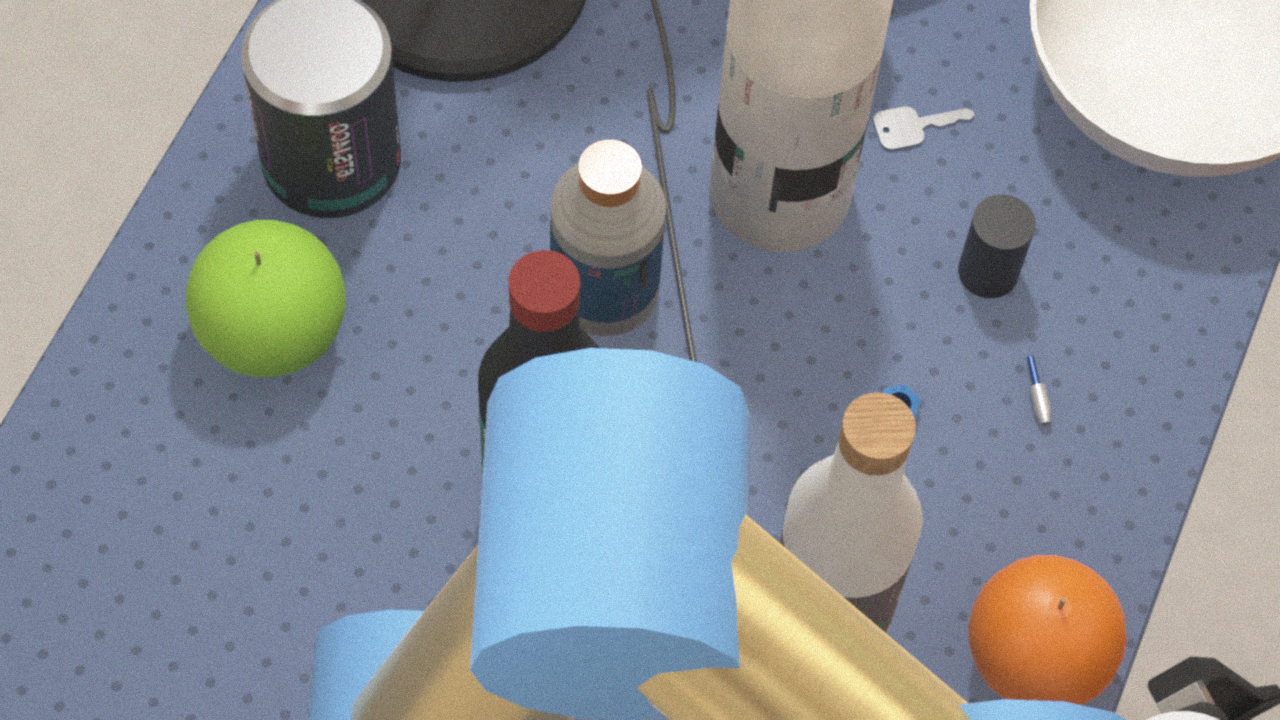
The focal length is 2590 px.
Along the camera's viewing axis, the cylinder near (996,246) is 1.31 m out.
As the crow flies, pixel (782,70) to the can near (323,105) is 0.23 m.
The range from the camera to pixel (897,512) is 1.11 m.
